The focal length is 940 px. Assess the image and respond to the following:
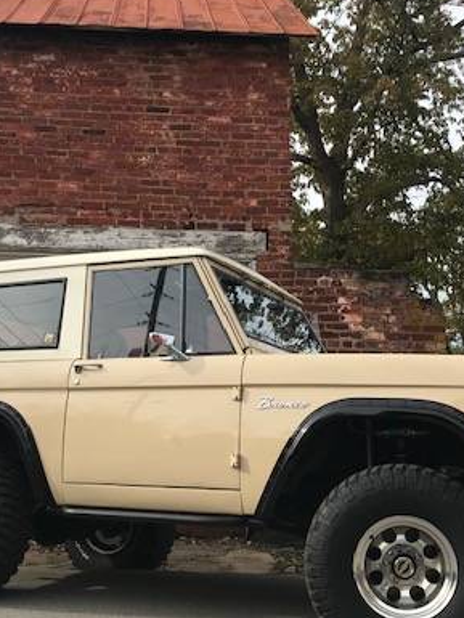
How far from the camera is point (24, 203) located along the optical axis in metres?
8.46

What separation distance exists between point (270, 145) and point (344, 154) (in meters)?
10.2

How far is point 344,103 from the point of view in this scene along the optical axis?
17.9 metres

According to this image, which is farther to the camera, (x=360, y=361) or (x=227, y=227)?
(x=227, y=227)

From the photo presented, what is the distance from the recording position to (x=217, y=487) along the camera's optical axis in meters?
4.68

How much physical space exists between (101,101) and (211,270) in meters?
4.07

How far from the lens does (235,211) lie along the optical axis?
8.56 meters

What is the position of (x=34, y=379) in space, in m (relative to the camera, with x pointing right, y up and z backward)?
(-1.12, -0.40, -5.30)

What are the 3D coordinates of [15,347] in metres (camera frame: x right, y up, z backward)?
(-1.28, -0.23, -5.53)

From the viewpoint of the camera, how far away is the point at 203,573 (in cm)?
666

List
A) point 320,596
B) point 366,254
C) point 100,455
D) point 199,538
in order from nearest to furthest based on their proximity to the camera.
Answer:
point 320,596
point 100,455
point 199,538
point 366,254

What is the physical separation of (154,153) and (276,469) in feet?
15.5

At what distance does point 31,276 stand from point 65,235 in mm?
2814

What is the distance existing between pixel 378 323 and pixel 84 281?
376 cm

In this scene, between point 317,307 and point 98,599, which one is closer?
point 98,599

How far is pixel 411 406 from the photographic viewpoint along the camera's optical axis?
14.2ft

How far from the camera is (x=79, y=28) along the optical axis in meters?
8.57

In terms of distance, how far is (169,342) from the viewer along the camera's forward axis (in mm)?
4787

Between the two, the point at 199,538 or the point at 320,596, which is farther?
the point at 199,538

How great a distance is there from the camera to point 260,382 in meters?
4.64

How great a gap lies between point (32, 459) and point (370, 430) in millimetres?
1889

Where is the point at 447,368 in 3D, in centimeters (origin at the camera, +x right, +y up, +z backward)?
(99, -27, -435)

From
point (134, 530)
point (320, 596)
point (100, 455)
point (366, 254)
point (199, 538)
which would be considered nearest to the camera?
point (320, 596)
